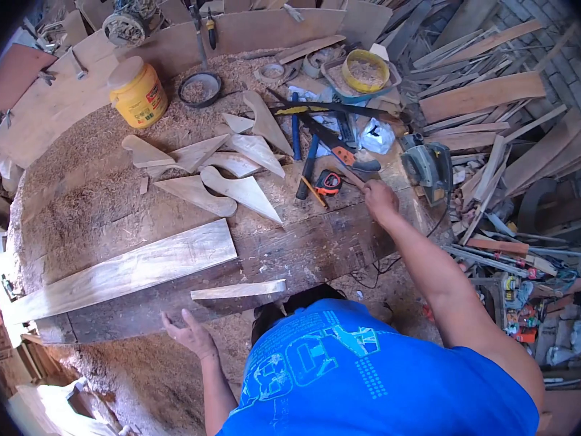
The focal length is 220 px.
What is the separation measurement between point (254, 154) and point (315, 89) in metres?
0.347

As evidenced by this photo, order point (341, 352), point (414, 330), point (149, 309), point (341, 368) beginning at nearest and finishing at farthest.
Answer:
point (341, 368) → point (341, 352) → point (149, 309) → point (414, 330)

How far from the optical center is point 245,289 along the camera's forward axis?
469 millimetres

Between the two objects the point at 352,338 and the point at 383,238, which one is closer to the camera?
the point at 352,338

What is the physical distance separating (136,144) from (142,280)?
0.391 metres

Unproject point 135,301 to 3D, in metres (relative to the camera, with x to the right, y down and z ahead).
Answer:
(-0.452, 0.237, 0.495)

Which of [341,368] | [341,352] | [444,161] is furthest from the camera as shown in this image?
[444,161]

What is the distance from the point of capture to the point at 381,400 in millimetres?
144

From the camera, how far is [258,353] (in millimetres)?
312

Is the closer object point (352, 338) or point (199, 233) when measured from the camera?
point (352, 338)

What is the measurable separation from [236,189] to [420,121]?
184.0cm

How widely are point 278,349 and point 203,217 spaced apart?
0.410m

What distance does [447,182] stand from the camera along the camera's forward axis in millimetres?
578

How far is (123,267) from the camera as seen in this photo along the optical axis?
1.572 ft

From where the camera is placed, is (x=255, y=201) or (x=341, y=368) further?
(x=255, y=201)

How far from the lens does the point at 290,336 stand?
31.1 cm

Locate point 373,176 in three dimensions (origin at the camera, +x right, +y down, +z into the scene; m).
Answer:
(0.265, -0.135, 0.675)

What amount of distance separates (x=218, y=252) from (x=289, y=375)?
1.201 ft

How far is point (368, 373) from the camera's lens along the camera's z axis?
0.604 ft

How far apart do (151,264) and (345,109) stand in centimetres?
76.0

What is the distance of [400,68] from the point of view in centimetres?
180.7

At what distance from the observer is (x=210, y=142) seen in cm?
55.7

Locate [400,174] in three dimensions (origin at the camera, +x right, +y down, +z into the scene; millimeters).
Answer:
(379, -152, 698)
